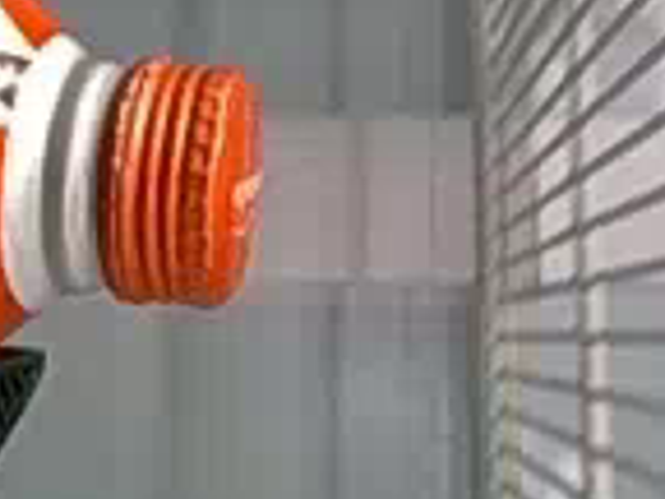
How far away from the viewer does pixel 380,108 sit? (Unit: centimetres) Its depth is about 51.6 cm.
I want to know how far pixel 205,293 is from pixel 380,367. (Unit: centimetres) Estimated: 36.5 cm.
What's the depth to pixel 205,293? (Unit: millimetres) 147 mm.
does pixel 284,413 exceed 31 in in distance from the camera no
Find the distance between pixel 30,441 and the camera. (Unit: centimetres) Somewhere near 50.2 cm.
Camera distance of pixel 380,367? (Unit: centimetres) 50.7 cm or so.
